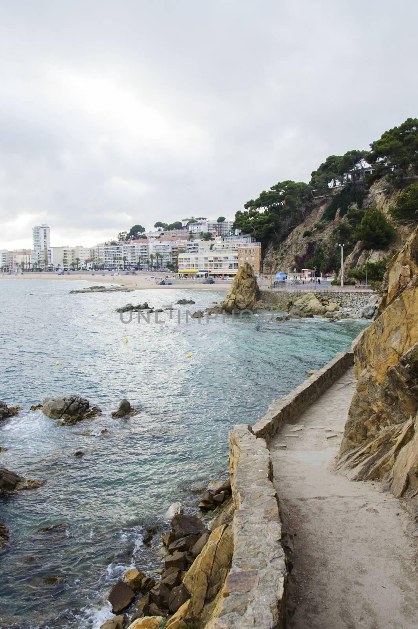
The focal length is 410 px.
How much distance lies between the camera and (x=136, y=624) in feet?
20.9

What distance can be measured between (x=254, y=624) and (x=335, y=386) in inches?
489

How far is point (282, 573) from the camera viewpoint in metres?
4.17

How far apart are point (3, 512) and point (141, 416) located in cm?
696

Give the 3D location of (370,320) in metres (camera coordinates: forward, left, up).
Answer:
(41.19, -16.10, -0.65)

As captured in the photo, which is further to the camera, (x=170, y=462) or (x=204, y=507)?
(x=170, y=462)

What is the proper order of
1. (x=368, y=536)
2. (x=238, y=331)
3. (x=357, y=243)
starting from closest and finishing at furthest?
(x=368, y=536), (x=238, y=331), (x=357, y=243)

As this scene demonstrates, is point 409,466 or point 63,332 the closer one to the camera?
point 409,466

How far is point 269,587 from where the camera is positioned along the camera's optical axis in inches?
156

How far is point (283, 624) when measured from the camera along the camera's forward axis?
12.5 feet

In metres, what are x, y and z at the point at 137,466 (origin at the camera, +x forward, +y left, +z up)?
(12.71, 2.19, -4.66)

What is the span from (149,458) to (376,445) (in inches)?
301

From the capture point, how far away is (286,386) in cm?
1948

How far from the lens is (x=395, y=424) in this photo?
302 inches

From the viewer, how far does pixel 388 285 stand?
9352 millimetres

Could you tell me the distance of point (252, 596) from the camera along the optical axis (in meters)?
3.84

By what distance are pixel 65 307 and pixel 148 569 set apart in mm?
58913

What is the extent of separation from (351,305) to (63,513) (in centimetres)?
4233

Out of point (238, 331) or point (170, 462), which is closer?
point (170, 462)

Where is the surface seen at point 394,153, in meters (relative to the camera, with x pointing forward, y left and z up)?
(56.50, -25.37, 22.01)

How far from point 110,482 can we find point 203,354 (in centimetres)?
1699

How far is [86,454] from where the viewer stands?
44.4 feet

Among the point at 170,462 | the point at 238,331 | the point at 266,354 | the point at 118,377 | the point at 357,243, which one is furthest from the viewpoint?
the point at 357,243
